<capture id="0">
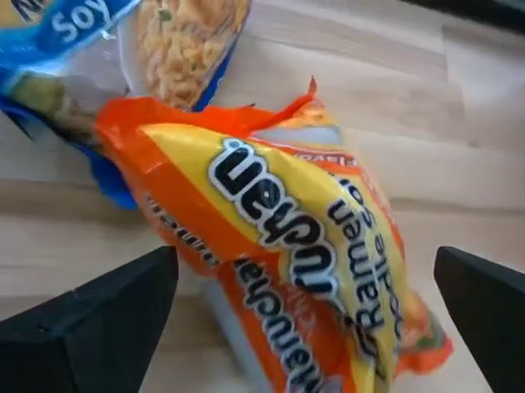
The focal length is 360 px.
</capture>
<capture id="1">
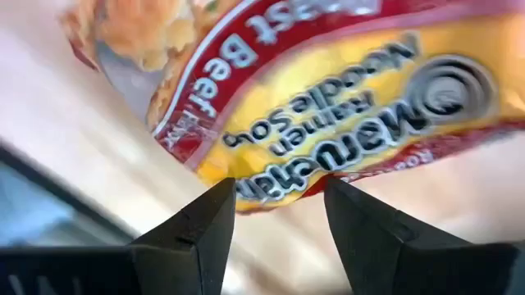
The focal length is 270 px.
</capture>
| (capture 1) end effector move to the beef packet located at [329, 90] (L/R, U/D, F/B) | Right by 1 centimeter, up by 4 centimeters, back by 2 centimeters. |
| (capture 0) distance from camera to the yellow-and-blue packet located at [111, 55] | 12 centimeters. |
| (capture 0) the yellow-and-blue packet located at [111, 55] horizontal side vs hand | Left. |
